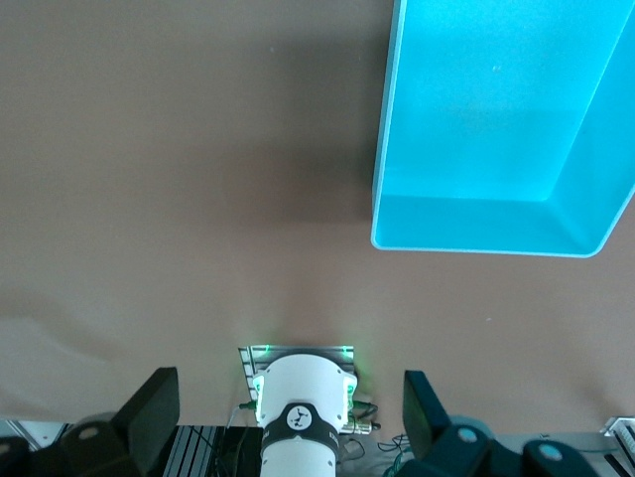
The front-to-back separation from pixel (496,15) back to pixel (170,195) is 5.0 inches.
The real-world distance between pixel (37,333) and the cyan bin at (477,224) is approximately 28.4 inches.
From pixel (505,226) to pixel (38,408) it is 37.6 inches.
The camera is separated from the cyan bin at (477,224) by 17.1 inches.
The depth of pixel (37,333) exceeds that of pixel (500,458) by 21.7 inches.
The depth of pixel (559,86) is 15.6 inches.
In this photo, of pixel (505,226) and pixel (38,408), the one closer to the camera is pixel (505,226).
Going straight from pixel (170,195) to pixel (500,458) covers 18.4 inches.
